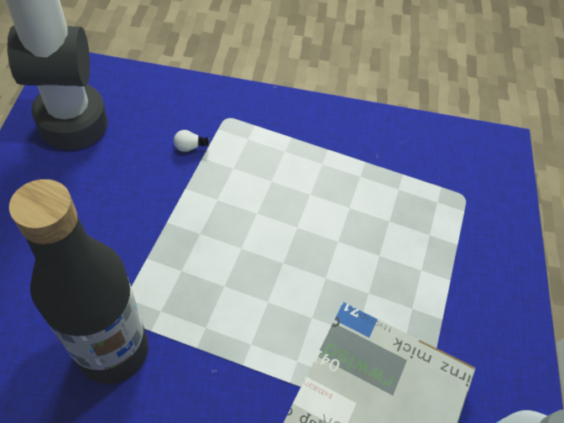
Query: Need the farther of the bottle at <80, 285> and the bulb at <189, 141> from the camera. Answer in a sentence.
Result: I'd go with the bulb.
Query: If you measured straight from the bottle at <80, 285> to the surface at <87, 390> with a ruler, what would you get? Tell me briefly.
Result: Somewhere around 6.7 in.
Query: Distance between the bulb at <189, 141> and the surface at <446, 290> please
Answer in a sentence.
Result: They're about 11.8 in apart.
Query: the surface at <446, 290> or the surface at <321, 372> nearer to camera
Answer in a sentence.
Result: The surface at <321, 372> is in front.
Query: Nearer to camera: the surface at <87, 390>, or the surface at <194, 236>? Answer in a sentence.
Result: Pretty sure it's the surface at <87, 390>.
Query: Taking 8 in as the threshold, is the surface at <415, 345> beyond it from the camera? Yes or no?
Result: Yes.
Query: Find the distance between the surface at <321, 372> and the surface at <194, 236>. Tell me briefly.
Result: Somewhere around 7.2 in.
